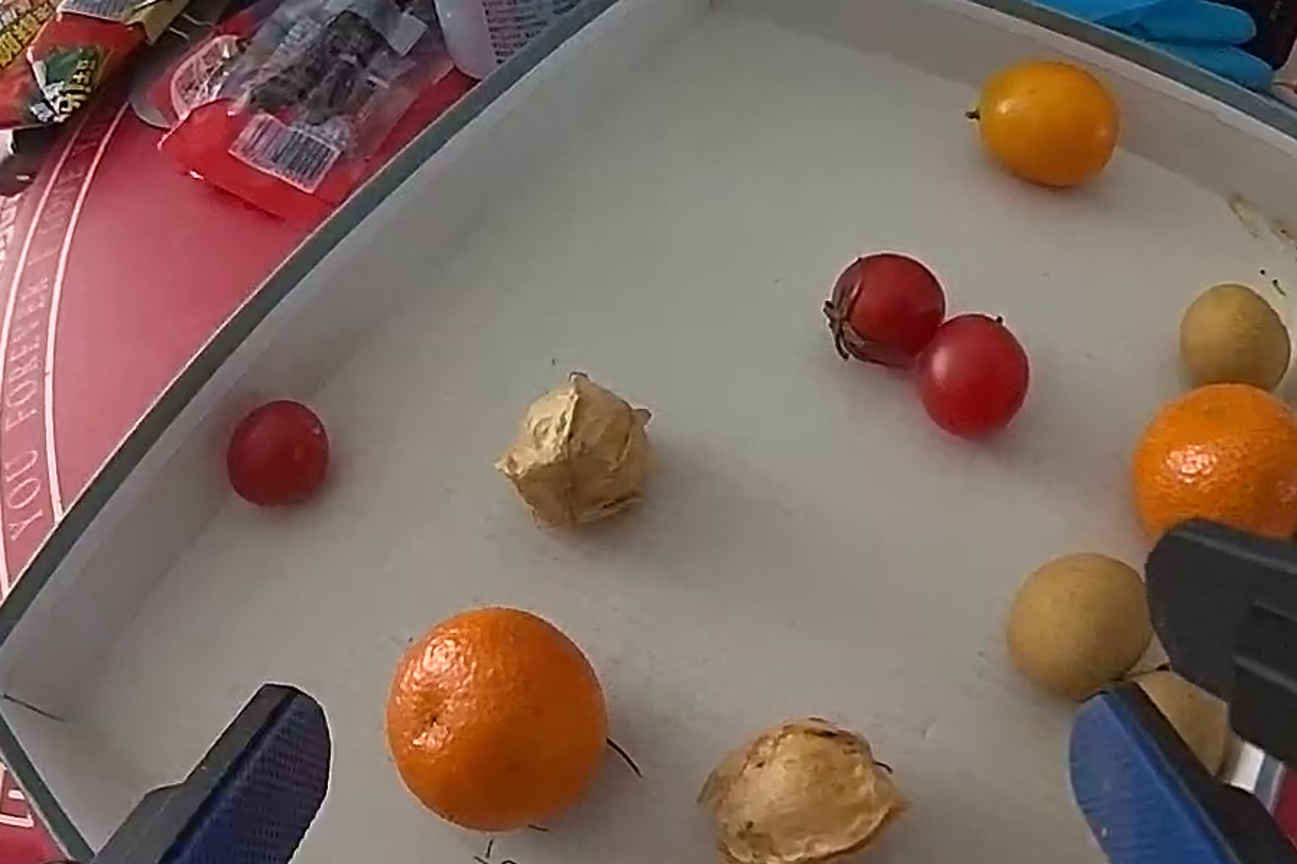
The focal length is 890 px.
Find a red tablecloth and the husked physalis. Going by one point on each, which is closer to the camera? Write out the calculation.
Red tablecloth: at (140, 262), depth: about 23.3 cm
Husked physalis: at (574, 450), depth: about 15.4 cm
Comparison: 15.4 < 23.3
Answer: husked physalis
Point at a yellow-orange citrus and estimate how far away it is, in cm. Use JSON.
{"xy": [1047, 120], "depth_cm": 19.9}
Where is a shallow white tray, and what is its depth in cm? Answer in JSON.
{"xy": [1024, 26], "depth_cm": 21.7}
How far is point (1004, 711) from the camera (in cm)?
14.9
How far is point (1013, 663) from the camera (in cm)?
15.4
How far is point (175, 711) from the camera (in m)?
0.155
